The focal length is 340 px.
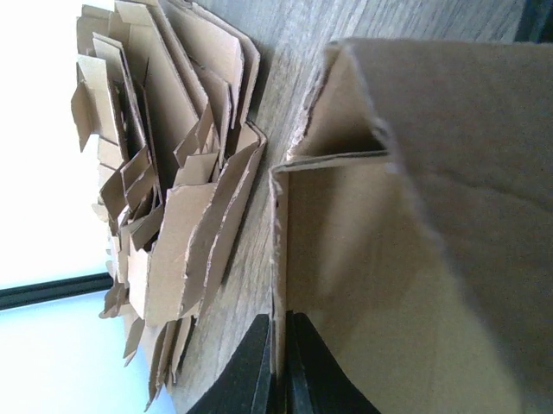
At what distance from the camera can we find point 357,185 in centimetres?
14.3

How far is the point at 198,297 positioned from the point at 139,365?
418mm

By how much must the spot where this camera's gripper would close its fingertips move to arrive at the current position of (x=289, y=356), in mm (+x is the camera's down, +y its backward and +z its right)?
(-4, 24, 1)

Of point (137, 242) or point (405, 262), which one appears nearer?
point (405, 262)

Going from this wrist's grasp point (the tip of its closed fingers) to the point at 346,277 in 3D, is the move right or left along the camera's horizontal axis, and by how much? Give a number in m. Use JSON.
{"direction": "right", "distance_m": 0.028}

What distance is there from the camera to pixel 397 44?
0.451ft

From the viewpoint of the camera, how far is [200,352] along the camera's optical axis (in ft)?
1.437

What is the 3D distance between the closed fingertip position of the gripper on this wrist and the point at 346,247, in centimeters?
6.1

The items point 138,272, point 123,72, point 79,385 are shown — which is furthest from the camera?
point 79,385

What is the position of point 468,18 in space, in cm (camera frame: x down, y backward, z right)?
(-8.4, -14.7, 8.3)

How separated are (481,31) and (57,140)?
0.604m

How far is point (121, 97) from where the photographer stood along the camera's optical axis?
1.291 ft

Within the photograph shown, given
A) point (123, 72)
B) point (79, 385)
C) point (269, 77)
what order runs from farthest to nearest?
point (79, 385)
point (123, 72)
point (269, 77)

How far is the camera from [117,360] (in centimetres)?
63.3

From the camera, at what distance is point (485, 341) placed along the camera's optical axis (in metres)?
0.144

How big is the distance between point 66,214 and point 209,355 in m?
0.421

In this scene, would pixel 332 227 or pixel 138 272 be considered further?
pixel 138 272

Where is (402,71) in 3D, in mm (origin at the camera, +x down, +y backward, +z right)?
(-57, -137, 50)

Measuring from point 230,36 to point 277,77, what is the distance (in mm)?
72

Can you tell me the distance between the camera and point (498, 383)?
14.5cm

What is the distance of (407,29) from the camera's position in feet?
0.559

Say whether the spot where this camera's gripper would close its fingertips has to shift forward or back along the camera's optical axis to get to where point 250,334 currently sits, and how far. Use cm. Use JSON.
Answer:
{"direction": "back", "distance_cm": 1.9}

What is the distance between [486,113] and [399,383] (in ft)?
0.394

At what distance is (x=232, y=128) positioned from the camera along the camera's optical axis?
272 mm

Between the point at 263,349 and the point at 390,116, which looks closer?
the point at 263,349

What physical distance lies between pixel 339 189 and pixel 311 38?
0.449ft

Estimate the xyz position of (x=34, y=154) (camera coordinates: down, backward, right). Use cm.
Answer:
(-8.9, -53.9, -39.6)
